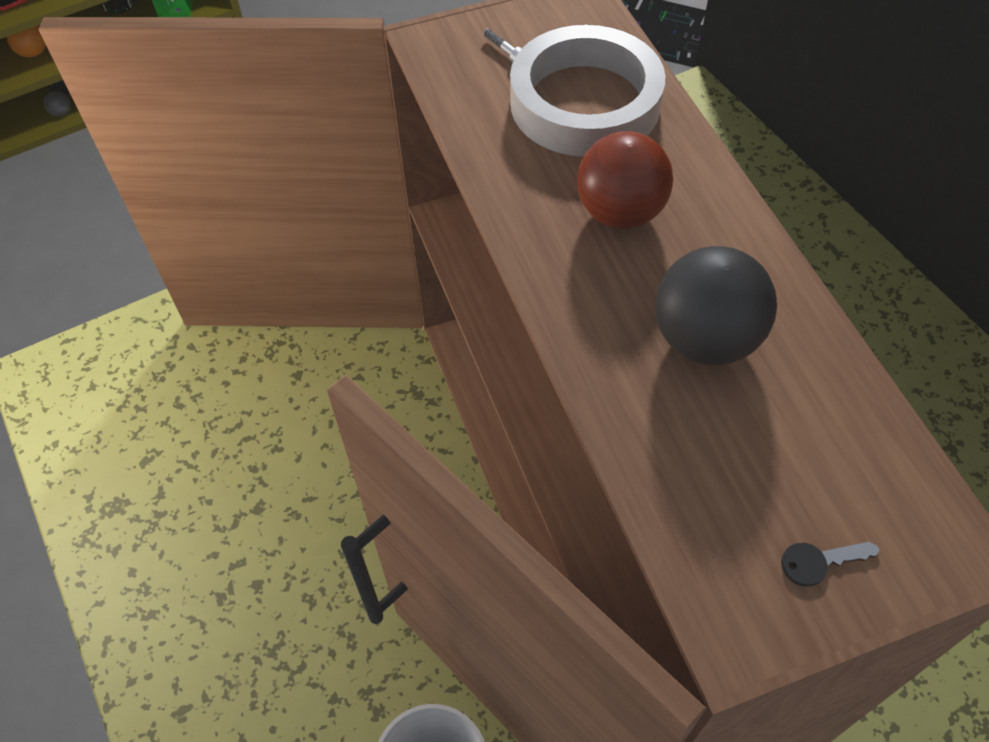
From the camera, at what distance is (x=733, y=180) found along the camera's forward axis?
603mm

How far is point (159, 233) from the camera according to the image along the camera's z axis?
887 millimetres

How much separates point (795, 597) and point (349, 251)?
1.883ft

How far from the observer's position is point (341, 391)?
52.1 centimetres

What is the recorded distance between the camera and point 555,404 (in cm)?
73.1

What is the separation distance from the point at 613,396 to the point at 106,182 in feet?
6.16

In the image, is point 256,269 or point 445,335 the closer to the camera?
point 256,269

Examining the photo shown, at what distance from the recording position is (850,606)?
0.45m

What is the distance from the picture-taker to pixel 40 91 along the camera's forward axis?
223.7 cm

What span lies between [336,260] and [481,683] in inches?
16.40

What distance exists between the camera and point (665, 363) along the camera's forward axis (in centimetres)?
52.7

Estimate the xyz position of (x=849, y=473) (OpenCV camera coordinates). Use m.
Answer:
(0.183, 0.053, 0.489)

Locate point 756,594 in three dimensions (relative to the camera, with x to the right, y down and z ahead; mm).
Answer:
(126, 107, 454)

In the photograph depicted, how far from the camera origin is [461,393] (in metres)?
0.95

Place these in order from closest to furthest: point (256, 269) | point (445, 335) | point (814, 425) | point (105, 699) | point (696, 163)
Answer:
1. point (814, 425)
2. point (696, 163)
3. point (105, 699)
4. point (256, 269)
5. point (445, 335)

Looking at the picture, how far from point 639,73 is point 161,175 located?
42.9 centimetres

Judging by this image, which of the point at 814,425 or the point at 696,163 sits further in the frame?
the point at 696,163
